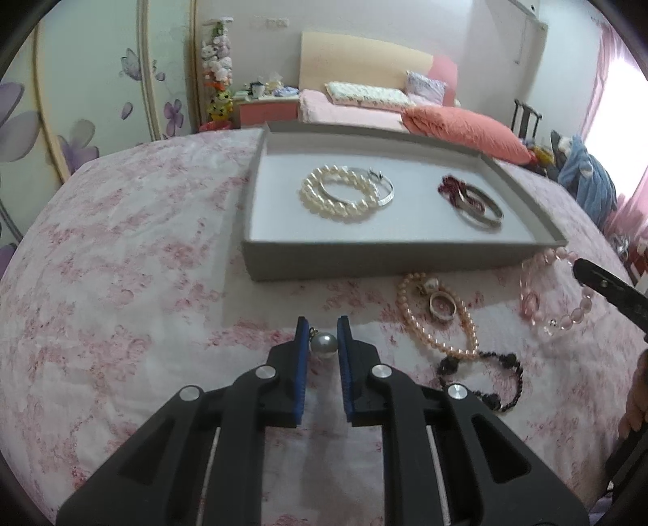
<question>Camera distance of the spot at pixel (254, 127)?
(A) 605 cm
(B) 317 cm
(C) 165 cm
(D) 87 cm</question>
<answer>C</answer>
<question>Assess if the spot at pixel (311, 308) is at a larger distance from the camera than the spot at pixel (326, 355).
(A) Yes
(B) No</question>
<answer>A</answer>
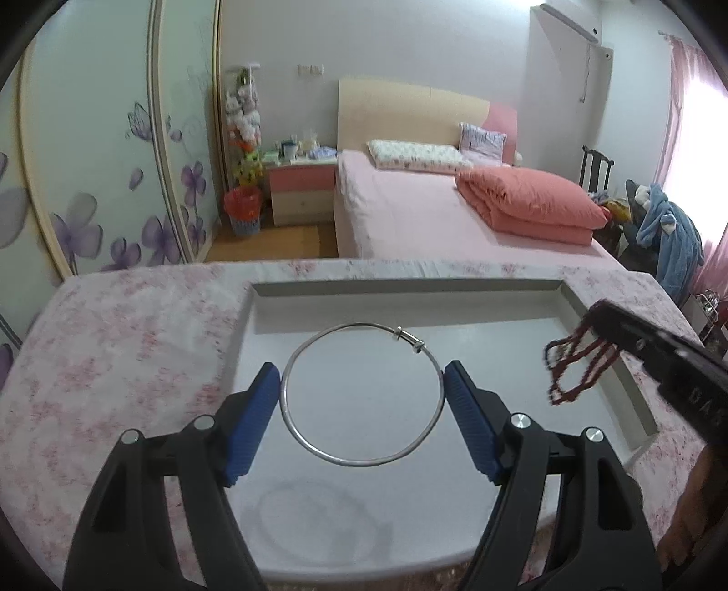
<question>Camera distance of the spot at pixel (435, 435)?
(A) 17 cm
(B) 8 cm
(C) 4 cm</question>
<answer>A</answer>
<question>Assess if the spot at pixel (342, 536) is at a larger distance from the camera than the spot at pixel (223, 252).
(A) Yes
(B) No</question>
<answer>B</answer>
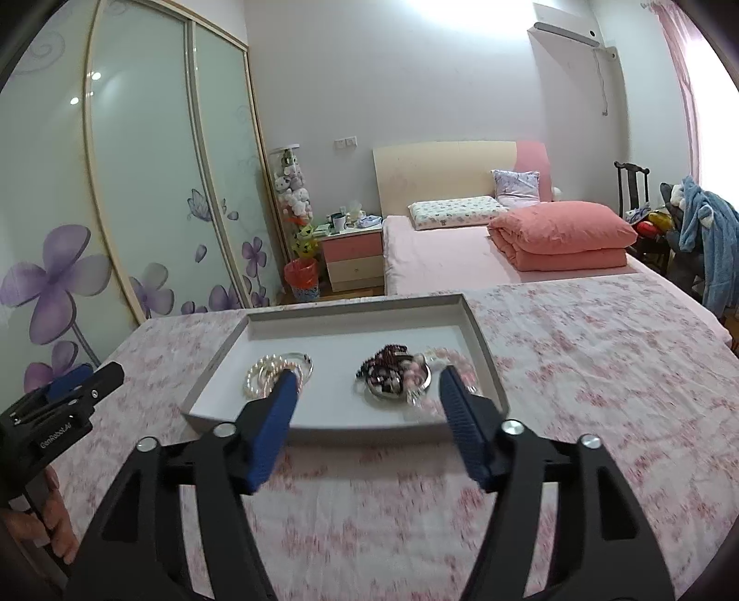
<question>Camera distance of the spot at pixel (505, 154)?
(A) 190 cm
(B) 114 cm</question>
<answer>A</answer>
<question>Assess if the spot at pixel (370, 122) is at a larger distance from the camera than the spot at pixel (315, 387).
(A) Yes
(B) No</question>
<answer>A</answer>
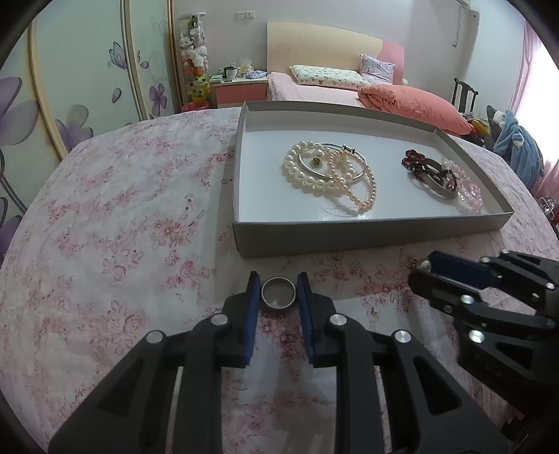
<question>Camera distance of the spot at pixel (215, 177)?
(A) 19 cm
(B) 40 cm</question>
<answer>A</answer>
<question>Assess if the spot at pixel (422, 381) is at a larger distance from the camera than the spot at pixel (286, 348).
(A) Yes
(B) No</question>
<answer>B</answer>
